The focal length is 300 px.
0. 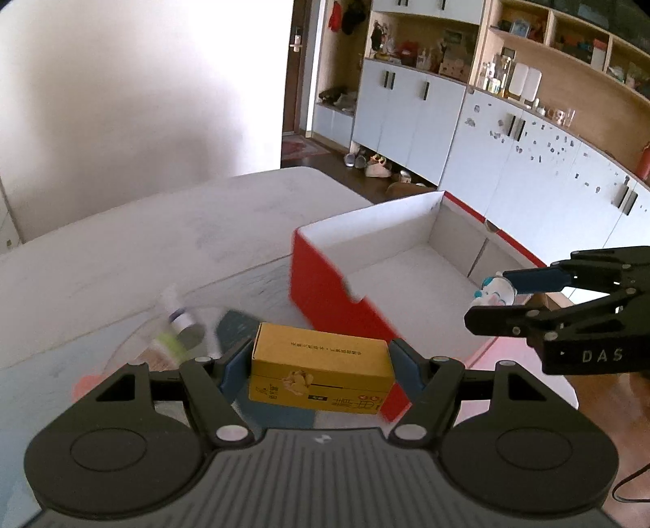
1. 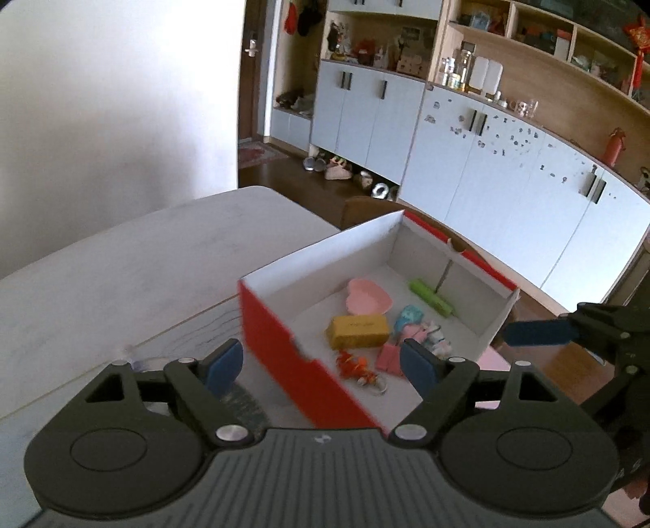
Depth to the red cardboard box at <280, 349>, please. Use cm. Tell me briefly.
The depth is 27 centimetres.

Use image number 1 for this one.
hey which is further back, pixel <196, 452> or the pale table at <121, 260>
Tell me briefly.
I'd go with the pale table at <121, 260>.

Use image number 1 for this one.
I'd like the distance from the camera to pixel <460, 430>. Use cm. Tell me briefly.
It's roughly 6 centimetres from the lens.

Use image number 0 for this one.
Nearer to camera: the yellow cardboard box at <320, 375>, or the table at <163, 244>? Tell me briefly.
The yellow cardboard box is nearer.

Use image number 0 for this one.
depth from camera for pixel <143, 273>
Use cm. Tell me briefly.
I'd say 40 centimetres.

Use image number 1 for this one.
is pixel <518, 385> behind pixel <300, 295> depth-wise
No

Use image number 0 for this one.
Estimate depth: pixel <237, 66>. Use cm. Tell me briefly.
Depth: 82 centimetres.

